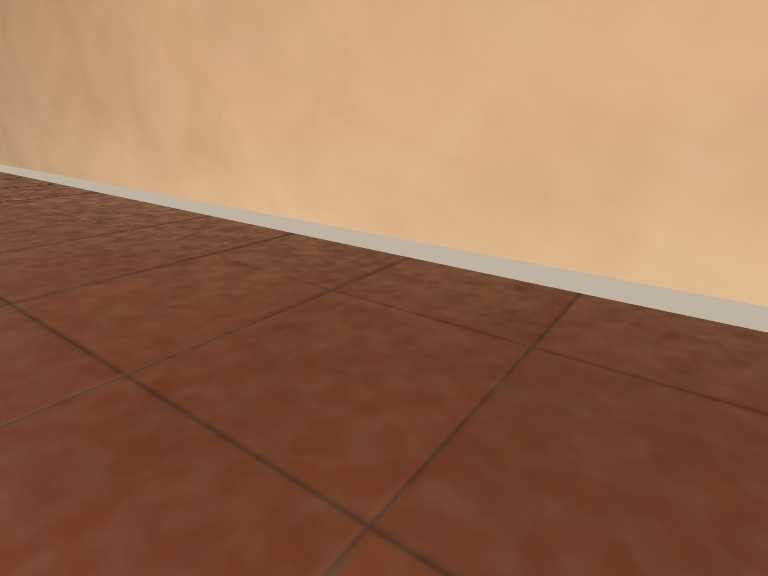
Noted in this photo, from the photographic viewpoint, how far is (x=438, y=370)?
2.143 ft

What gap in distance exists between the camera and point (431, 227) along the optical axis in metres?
1.29

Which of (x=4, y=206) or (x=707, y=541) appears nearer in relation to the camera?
(x=707, y=541)

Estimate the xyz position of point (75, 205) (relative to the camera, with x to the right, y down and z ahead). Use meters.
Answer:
(-1.192, -0.319, 1.781)

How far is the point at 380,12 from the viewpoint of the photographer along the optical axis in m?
1.21

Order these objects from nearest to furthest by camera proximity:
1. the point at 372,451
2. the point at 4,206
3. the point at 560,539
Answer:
the point at 560,539 → the point at 372,451 → the point at 4,206

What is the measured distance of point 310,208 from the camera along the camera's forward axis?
1548mm

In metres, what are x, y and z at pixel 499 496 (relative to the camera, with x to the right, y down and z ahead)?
(0.109, 0.197, 0.436)

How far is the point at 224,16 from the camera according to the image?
5.041 ft

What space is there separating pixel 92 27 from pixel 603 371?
2442mm

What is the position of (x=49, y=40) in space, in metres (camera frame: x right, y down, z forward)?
(-1.650, -1.221, 2.273)

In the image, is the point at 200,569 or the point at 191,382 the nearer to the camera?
the point at 200,569

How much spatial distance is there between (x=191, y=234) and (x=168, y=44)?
882mm

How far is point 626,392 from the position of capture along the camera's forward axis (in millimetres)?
607

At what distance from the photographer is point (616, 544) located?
38.9cm

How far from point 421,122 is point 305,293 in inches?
23.46

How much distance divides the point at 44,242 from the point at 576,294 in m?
1.37

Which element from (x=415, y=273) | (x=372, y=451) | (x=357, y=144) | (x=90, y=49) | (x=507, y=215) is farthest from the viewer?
(x=90, y=49)

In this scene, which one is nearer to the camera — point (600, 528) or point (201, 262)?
point (600, 528)

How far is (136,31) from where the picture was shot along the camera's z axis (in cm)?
184.1

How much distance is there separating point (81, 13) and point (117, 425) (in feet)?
7.50

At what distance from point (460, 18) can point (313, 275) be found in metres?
0.70

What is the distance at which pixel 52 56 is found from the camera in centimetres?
230.0
